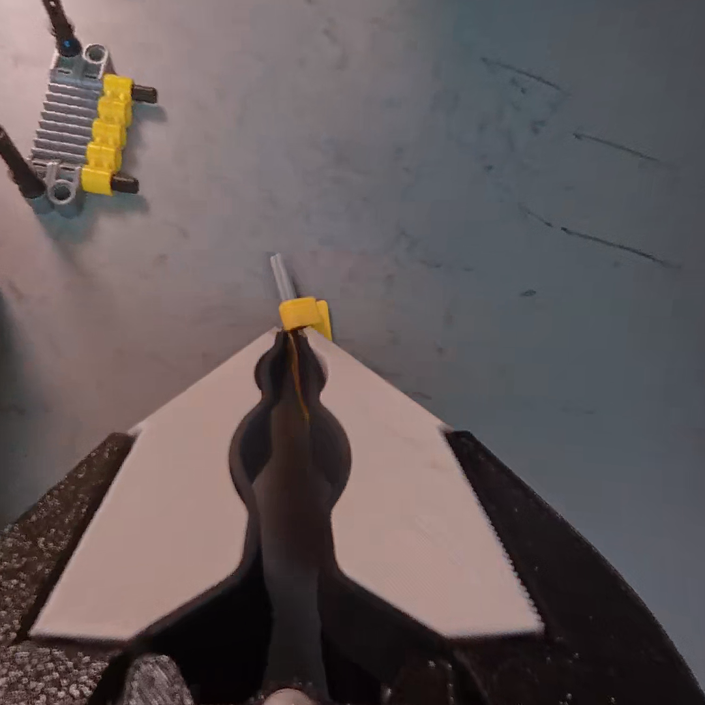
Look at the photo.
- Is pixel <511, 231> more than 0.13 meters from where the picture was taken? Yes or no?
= yes
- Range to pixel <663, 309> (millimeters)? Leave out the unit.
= 183
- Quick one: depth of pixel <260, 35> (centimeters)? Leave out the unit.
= 18.4
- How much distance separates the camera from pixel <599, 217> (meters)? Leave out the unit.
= 0.189
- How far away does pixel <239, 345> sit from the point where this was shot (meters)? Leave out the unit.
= 0.153
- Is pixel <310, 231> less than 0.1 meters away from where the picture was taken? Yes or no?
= no
